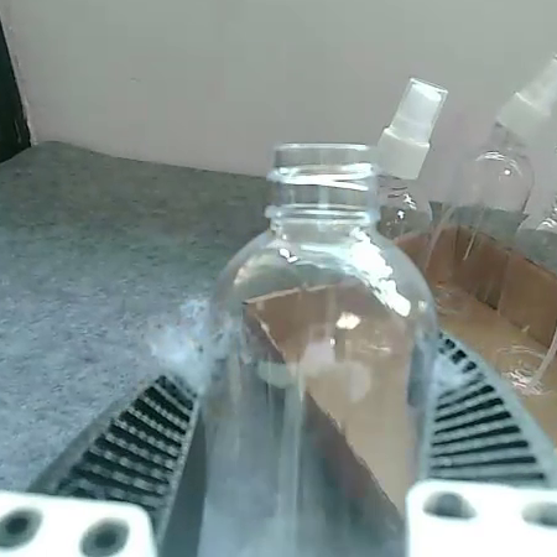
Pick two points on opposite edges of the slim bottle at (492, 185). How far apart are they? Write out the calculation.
True size ≈ 13.3 cm
Endpoints: (450, 312), (527, 84)
Size in pixels = √((527 - 450)² + (312 - 84)²) = 241 px
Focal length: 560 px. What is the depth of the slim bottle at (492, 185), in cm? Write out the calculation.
Distance from the camera = focal length · true size / size in pixels = 560 · 13.3 / 241 = 30.9 cm
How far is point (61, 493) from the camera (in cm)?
8.4
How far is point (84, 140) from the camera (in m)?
0.574
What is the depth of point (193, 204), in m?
0.468
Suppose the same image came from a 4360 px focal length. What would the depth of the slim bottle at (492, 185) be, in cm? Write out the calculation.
Distance from the camera = focal length · true size / size in pixels = 4360 · 13.3 / 241 = 240.6 cm
